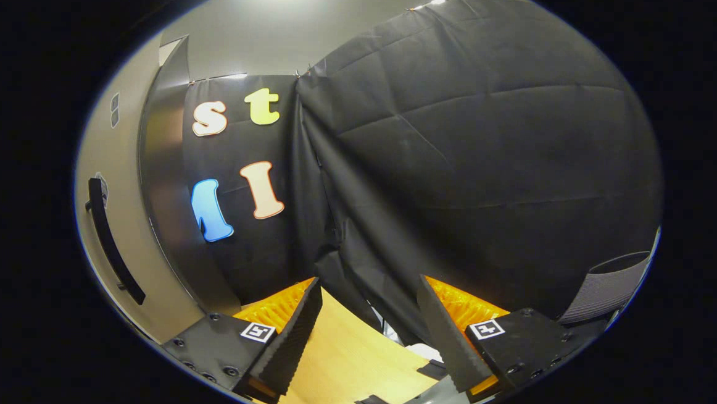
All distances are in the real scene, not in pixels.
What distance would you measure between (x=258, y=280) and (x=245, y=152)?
2.419 feet

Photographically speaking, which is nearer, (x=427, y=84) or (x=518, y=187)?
(x=518, y=187)

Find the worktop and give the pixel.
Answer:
(342, 361)

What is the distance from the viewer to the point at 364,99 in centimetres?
66.5

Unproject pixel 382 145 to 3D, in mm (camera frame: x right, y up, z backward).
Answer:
(84, 225, -662)

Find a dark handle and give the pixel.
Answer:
[111,241]

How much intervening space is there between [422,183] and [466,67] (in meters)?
0.446

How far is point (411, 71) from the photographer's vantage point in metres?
0.496

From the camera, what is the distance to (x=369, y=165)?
0.747m

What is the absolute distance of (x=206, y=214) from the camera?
0.668m

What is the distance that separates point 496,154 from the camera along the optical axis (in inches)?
15.93

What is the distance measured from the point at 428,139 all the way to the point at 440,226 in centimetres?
31.3

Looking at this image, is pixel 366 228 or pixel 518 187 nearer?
pixel 518 187

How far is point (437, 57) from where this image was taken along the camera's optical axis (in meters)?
0.419

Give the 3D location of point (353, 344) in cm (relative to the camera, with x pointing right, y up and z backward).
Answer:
(-2.2, -46.4, -42.8)

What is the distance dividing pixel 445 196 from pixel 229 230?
2.860ft

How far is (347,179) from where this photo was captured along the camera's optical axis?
867 mm

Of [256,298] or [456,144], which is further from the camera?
[256,298]

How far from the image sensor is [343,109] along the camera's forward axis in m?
0.757
